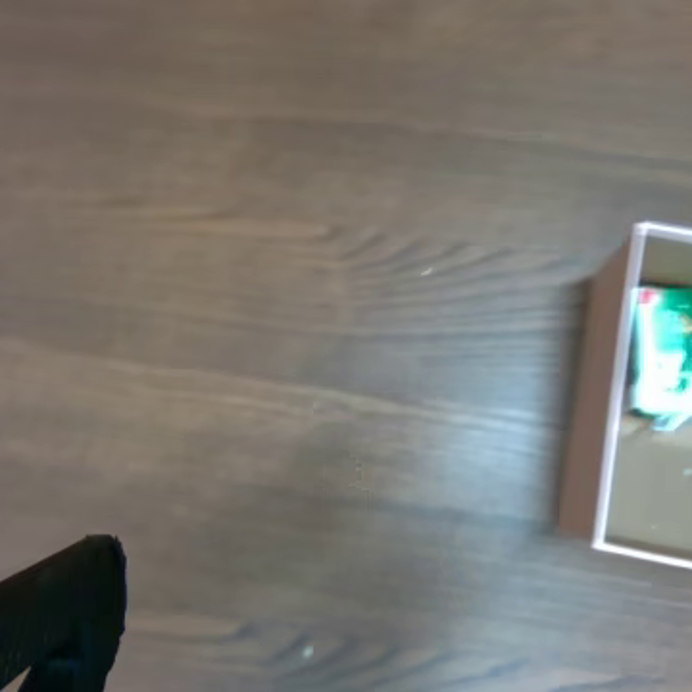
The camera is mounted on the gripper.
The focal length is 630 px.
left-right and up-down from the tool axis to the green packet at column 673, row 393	Right by 16 centimeters; down by 14 centimeters.
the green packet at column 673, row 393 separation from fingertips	36 centimeters.
